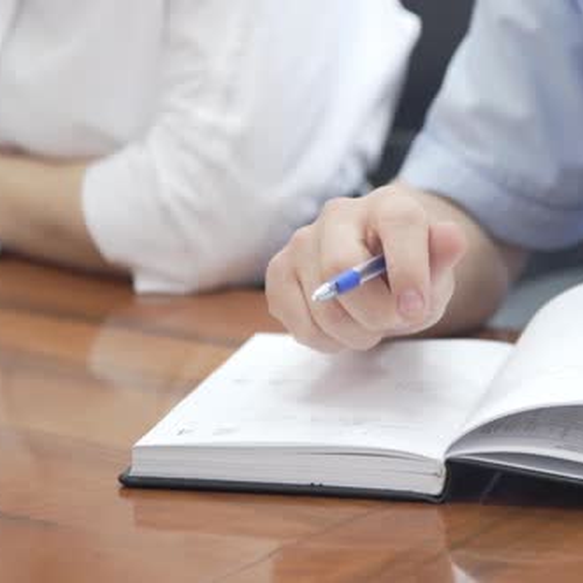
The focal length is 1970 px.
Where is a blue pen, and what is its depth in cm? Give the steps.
Pixel: (350, 280)
Edges: (313, 299), (383, 260)
Apparent size = √((383 - 313)² + (299 - 260)²) = 80 px
Physical size ≈ 3.6 cm
Distance from the camera = focal length × physical size / apparent size = 1970 × 3.6 / 80 = 88.7 cm
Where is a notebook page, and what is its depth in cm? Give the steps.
Pixel: (334, 397)
Edges: (134, 446), (489, 380)
Apparent size = √((489 - 134)² + (446 - 380)²) = 361 px
Physical size ≈ 17.2 cm
Distance from the camera = focal length × physical size / apparent size = 1970 × 17.2 / 361 = 93.9 cm
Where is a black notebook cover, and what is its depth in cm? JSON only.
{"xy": [499, 467], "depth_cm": 85.0}
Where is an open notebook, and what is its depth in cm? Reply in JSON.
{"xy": [510, 406], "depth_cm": 83.8}
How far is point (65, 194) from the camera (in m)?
1.23
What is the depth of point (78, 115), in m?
1.25
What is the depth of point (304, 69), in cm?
120.3
